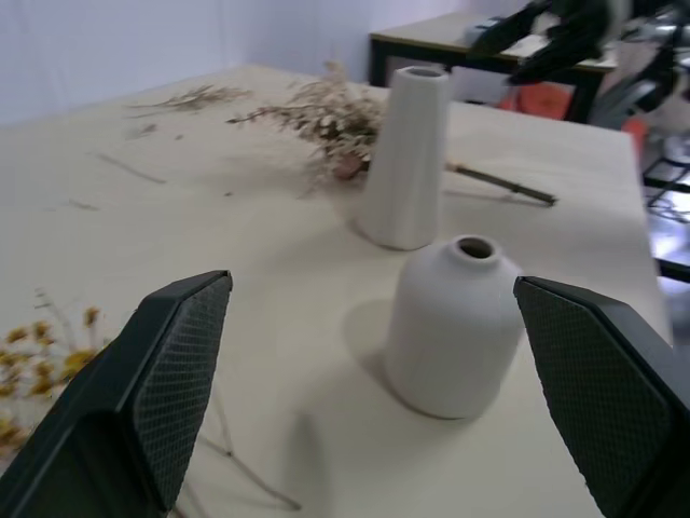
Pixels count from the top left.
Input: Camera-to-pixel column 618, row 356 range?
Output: 2.6 inches
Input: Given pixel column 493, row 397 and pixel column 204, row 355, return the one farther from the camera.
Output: pixel column 493, row 397
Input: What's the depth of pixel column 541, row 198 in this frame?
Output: 17.6 inches
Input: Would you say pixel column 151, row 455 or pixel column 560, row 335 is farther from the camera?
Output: pixel column 560, row 335
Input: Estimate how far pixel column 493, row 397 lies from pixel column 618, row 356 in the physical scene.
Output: 6.6 inches
